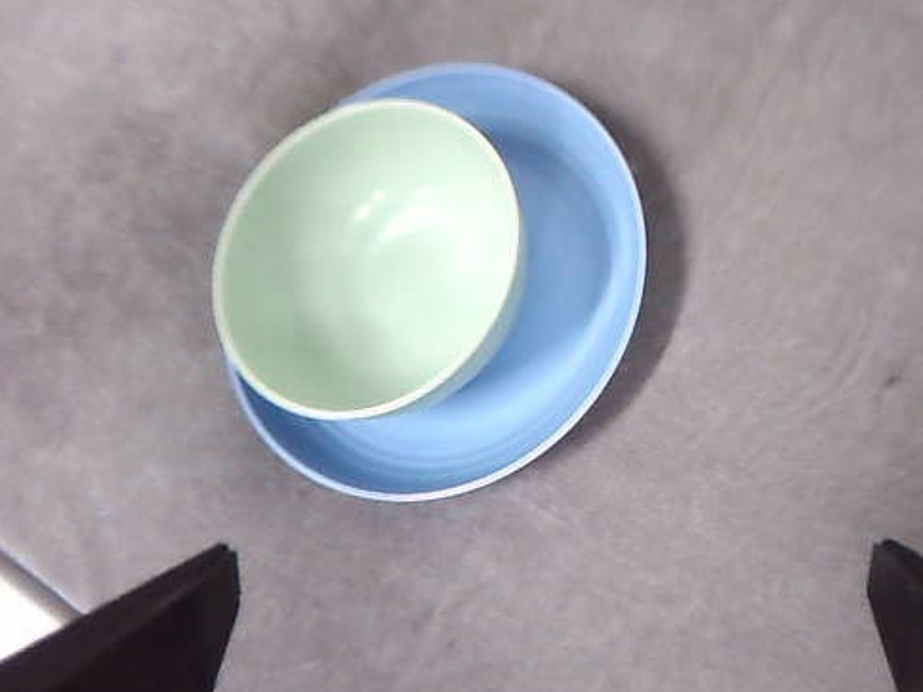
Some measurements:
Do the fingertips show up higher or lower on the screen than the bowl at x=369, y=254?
Lower.

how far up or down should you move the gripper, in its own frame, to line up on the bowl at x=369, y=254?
27 millimeters down.

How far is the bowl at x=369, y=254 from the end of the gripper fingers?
Approx. 309 millimeters.

